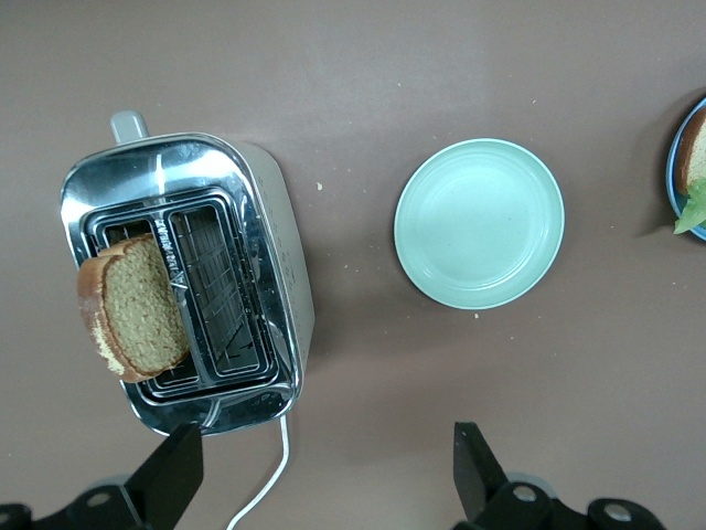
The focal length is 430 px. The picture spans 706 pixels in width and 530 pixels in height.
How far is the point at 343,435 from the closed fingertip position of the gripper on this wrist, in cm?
44.8

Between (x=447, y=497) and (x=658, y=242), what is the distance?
0.45m

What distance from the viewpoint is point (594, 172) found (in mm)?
508

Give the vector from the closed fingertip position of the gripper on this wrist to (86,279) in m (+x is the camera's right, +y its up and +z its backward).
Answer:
(-0.174, 0.055, -0.125)

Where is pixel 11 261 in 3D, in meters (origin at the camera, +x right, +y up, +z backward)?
(-0.414, 0.010, -0.509)

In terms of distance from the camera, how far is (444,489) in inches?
23.91

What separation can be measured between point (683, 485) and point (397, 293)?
0.52 metres

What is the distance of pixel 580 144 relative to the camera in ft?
1.64

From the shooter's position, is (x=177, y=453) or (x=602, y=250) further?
(x=602, y=250)

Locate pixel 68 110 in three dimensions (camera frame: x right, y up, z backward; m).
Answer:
(-0.320, 0.177, -0.472)

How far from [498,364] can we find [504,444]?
0.403ft

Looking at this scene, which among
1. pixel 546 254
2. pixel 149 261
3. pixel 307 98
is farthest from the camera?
pixel 546 254

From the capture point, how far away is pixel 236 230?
325mm

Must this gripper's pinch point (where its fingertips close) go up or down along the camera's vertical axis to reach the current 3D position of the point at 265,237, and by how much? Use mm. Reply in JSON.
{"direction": "up", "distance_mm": 87}

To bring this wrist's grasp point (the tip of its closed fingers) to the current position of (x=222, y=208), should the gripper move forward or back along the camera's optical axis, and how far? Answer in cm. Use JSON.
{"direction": "forward", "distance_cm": 15.7}

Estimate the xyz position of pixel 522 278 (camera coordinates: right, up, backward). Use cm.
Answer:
(20.2, -1.1, -51.9)

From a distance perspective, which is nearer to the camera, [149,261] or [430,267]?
[149,261]

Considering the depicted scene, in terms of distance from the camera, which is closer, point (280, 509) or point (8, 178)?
point (8, 178)

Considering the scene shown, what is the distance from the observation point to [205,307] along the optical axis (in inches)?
13.80

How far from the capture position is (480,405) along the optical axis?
0.58m

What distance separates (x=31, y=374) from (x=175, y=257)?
1.244 feet

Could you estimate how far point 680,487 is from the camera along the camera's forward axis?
0.62 meters

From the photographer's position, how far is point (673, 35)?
47.5cm

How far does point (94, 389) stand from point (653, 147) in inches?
29.83

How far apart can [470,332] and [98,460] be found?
1.738 ft

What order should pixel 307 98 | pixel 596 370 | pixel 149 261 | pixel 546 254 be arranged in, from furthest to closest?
pixel 596 370
pixel 546 254
pixel 307 98
pixel 149 261

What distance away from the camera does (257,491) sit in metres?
0.60
